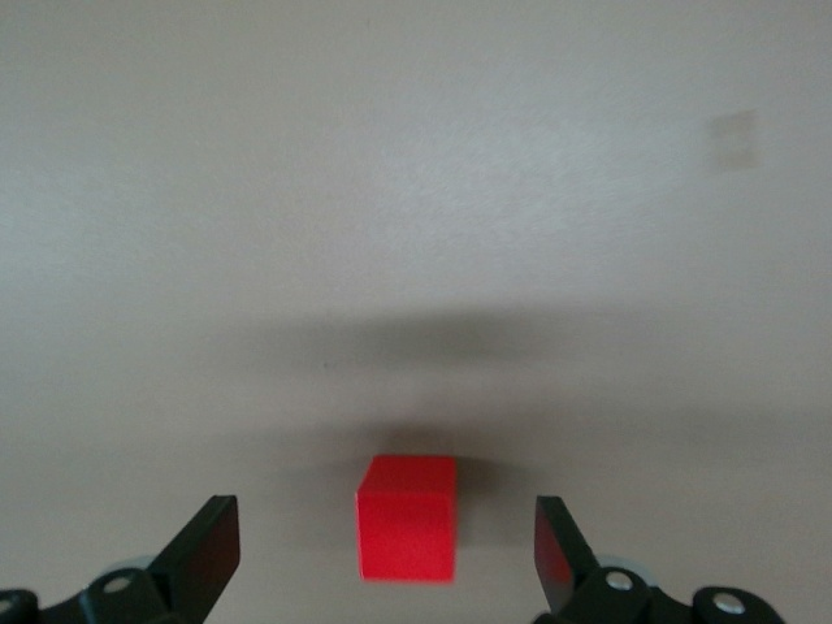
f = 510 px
width of the red block, in cm? Answer: ~5.0 cm
Give me the range from the camera to the red block. Answer in cm. Answer: ~24.4 cm
